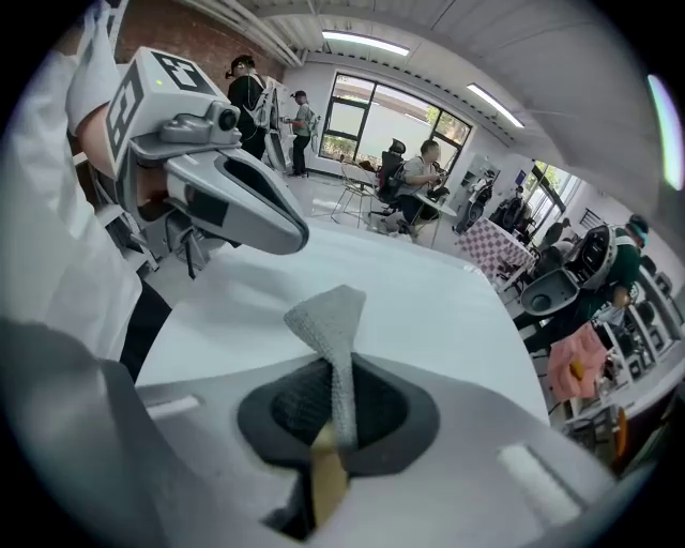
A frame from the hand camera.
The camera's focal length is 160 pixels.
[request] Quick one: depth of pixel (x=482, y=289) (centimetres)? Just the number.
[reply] 33.0
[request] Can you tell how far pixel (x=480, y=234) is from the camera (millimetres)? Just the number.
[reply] 1755
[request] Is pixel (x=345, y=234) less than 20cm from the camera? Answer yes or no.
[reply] No
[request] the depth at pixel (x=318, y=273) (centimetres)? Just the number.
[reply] 24.2
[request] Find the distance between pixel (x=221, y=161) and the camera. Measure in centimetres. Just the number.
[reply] 8.5
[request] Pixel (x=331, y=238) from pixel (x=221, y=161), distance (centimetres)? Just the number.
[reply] 23.5
